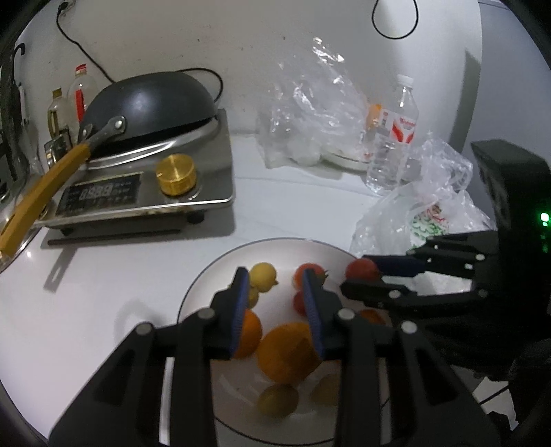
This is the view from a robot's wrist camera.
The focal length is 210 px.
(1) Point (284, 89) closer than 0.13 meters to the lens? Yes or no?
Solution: no
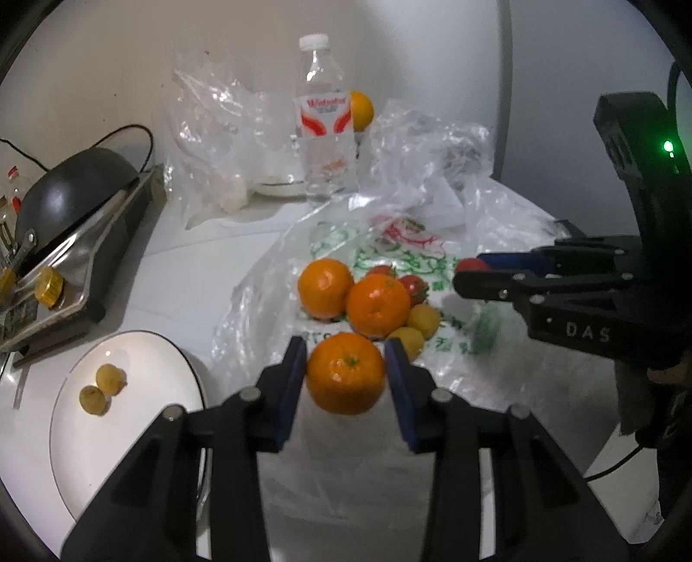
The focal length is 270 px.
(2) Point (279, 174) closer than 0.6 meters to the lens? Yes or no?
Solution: yes
